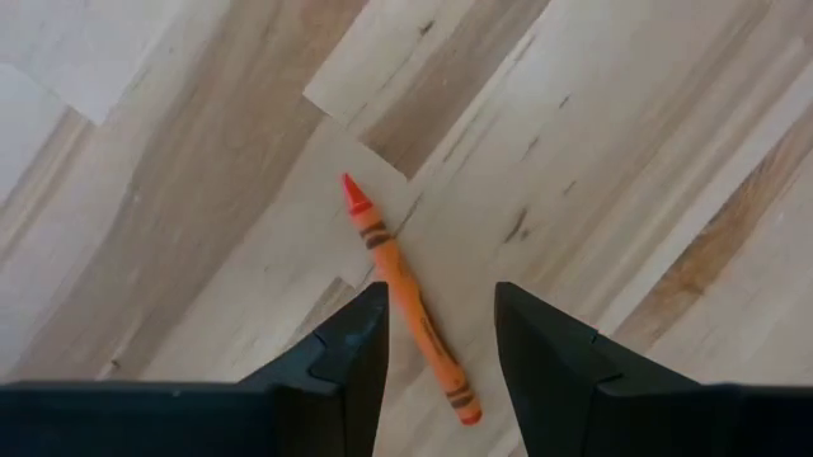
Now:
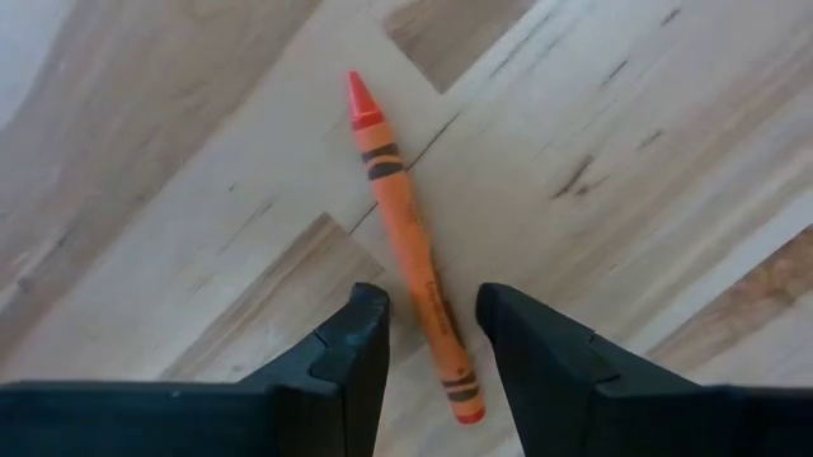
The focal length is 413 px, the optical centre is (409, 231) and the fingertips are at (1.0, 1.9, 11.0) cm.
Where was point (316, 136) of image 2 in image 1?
[325, 223]
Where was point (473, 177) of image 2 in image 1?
[441, 236]
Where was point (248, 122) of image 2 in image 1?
[274, 220]
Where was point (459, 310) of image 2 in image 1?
[448, 335]
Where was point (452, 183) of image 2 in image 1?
[427, 242]
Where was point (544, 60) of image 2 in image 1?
[478, 147]
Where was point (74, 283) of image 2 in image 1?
[153, 358]
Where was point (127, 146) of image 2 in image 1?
[187, 249]
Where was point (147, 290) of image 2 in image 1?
[209, 354]
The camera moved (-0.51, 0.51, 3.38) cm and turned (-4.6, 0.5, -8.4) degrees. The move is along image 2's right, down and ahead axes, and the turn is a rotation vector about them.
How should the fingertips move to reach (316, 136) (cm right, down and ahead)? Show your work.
In image 1: (325, 223)
Lens distortion: small
With the camera's turn undone = (325, 223) rotated by (4.6, -0.5, 8.4) degrees = (325, 177)
Disparity in y = 177 − 136 = 41 px
Pixels from centre = 177 − 231 = -54 px
Depth = (focal length × move down − pixels from centre × move ahead) ÷ disparity = (413 × 0.51 − (-54) × 3.38) ÷ 41 = (210.63 − (-182.52)) ÷ 41 = 393.15 ÷ 41 = 9.6 cm
Right of the camera = (x − centre x) × depth ÷ focal length = (316 − 409) × 9.6 ÷ 413 = -2.2 cm
Down from the camera = (y − centre y) × depth ÷ focal length = (136 − 231) × 9.6 ÷ 413 = -2.2 cm
Offset = (right, down, depth) − fingertips = (-2.2, -2.2, 9.6) − (1.0, 1.9, 11.0) = (-3.2, -4.1, -1.4) cm
Between the fingers? no
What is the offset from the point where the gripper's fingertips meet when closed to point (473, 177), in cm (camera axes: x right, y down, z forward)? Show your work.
In image 1: (441, 236)
Lens distortion: small
With the camera's turn undone = (441, 236) rotated by (4.6, -0.5, 8.4) degrees = (439, 207)
Disparity in x = 439 − 473 = -34 px
Pixels from centre = 439 − 409 = 30 px
Depth = (focal length × move right − pixels from centre × move ahead) ÷ disparity = (413 × (-0.51) − 30 × 3.38) ÷ (-34) = (-210.63 − 101.4) ÷ (-34) = -312.03 ÷ (-34) = 9.2 cm
Right of the camera = (x − centre x) × depth ÷ focal length = (473 − 409) × 9.2 ÷ 413 = 1.4 cm
Down from the camera = (y − centre y) × depth ÷ focal length = (177 − 231) × 9.2 ÷ 413 = -1.2 cm
Offset = (right, down, depth) − fingertips = (1.4, -1.2, 9.2) − (1.0, 1.9, 11.0) = (0.4, -3.1, -1.8) cm
Between the fingers? no
